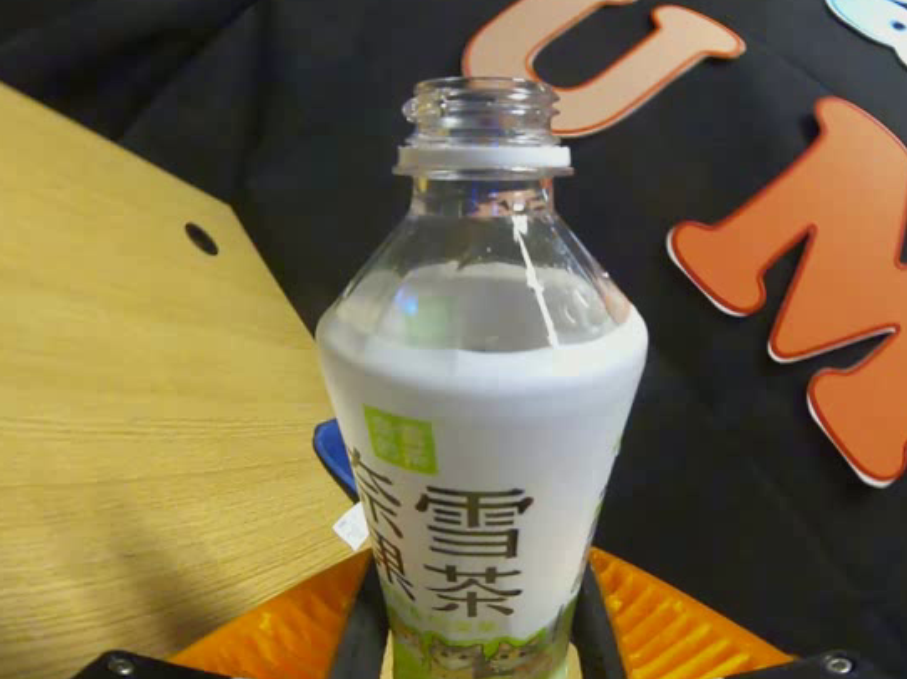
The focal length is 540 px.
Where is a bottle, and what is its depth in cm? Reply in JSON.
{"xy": [482, 340], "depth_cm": 7.9}
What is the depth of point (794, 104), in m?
0.489
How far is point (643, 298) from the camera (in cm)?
50.8
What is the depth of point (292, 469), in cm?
42.6
